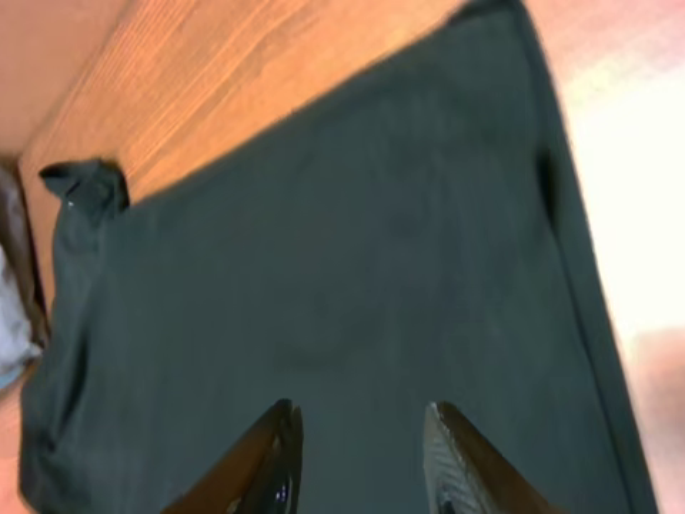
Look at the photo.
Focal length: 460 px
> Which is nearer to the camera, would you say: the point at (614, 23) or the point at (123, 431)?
the point at (614, 23)
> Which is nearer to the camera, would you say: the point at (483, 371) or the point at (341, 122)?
the point at (483, 371)
